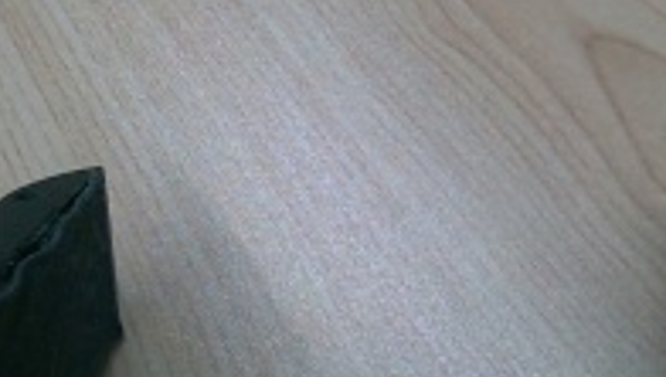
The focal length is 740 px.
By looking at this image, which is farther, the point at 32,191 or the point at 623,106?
the point at 623,106

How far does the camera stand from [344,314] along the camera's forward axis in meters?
0.10

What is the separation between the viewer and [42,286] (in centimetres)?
7.0

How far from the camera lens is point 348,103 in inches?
4.59

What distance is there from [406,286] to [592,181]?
3.3 centimetres

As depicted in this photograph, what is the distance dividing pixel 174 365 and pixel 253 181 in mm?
28

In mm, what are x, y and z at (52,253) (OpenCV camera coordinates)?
(-27, 6, 72)

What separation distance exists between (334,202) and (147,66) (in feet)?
0.13

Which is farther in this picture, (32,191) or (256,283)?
(256,283)

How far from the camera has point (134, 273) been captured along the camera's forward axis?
0.10 metres

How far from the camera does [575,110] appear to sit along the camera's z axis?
0.376 feet

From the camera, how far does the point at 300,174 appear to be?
0.364 ft

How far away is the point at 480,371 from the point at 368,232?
0.97 inches

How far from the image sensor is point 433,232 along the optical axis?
0.11 meters

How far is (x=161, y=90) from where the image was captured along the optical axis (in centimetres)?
11.8

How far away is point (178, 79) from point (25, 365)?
62 millimetres

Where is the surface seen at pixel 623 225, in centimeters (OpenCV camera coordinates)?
(4.2, 0.5, 10.6)

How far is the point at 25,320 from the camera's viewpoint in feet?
0.22

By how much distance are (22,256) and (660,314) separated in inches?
3.16

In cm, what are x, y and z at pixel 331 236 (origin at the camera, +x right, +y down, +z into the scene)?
(0.0, 0.7, 10.7)
